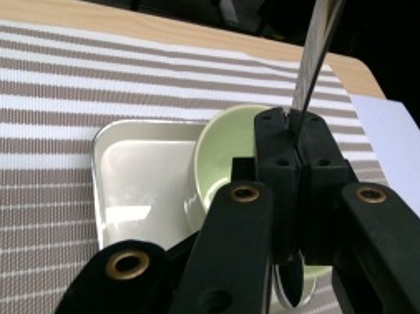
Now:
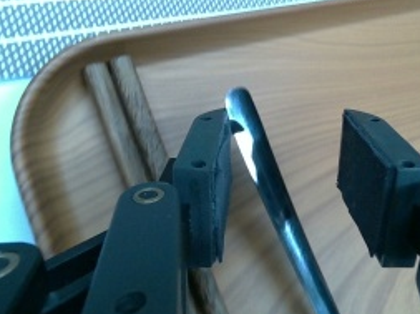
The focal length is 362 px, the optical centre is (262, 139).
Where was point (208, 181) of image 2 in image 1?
on the gripper
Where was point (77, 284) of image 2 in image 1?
on the gripper
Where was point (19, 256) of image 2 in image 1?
on the gripper
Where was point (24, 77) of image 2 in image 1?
out of view
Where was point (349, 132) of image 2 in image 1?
on the gripper
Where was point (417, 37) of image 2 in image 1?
out of view
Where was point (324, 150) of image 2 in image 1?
out of view
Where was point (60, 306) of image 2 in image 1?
on the gripper
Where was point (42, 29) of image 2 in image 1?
out of view
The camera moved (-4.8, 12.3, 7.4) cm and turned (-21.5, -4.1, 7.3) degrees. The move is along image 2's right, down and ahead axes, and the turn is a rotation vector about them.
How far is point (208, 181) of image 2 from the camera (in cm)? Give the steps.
Same point in image 1: it moves with the camera, so can't triangulate
Estimated depth ~ 7.4 cm
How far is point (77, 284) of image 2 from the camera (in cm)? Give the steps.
Same point in image 1: it moves with the camera, so can't triangulate
Estimated depth ~ 6.5 cm
